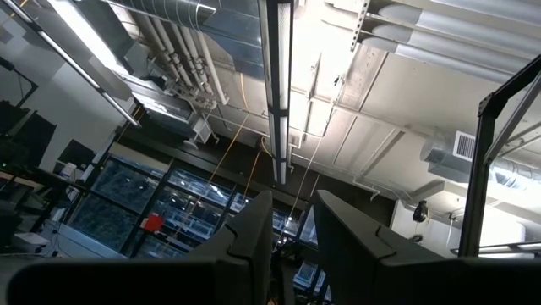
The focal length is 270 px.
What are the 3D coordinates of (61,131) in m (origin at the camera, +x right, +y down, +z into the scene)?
(-2.695, -0.297, 3.459)

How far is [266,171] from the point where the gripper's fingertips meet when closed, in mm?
4089

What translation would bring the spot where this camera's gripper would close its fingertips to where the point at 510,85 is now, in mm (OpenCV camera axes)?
(677, -218, 670)

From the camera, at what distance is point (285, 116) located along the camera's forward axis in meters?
2.322

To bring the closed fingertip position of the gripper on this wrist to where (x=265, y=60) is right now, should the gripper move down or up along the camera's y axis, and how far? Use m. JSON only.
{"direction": "up", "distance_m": 0.622}

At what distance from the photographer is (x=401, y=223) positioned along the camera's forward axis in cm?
347.6

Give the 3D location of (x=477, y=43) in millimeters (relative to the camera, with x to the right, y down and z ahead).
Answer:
(1094, -594, 1446)

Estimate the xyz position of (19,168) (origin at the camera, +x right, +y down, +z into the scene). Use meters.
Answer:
(-2.751, 0.143, 2.952)

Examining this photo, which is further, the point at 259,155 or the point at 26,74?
the point at 259,155

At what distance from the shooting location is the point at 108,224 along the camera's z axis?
12.289 feet

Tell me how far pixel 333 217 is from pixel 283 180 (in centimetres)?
378.9

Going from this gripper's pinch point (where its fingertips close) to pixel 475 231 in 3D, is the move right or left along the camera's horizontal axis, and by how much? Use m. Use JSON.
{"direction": "right", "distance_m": 0.540}

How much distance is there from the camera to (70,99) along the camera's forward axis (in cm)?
347.4

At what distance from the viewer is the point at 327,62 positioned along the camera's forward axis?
2.309 metres

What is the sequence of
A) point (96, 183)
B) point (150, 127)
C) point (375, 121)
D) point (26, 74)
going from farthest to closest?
point (150, 127) → point (96, 183) → point (26, 74) → point (375, 121)

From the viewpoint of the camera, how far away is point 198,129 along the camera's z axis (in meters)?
4.123

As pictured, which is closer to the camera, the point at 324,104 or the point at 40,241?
the point at 324,104

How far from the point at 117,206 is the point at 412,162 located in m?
3.899

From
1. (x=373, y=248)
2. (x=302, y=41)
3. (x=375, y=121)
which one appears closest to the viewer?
(x=373, y=248)

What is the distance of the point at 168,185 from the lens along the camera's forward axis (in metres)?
4.055

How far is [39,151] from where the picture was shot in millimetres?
3207

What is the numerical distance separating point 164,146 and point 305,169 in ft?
7.442

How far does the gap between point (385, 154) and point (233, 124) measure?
2.149 m

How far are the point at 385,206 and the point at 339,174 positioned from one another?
30.23 inches

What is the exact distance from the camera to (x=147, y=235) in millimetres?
3673

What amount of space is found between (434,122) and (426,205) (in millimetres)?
1363
